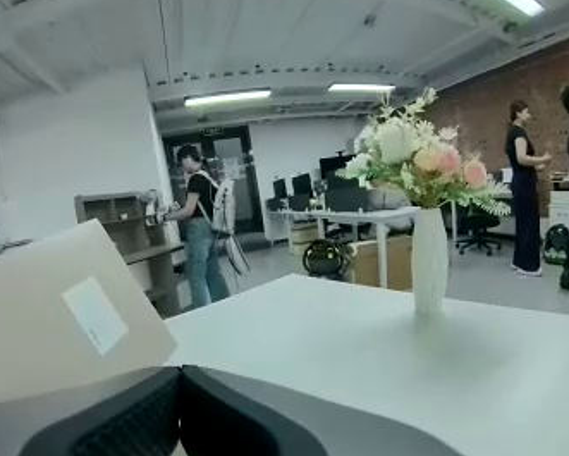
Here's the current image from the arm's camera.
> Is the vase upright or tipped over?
Standing upright
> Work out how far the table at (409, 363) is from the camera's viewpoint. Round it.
0.4 meters
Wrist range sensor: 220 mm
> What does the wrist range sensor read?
220 mm
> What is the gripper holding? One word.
Nothing
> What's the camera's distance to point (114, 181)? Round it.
2.4 meters
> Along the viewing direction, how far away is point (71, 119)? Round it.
2.2 meters
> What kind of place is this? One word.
Office
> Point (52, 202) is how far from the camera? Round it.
2.1 meters
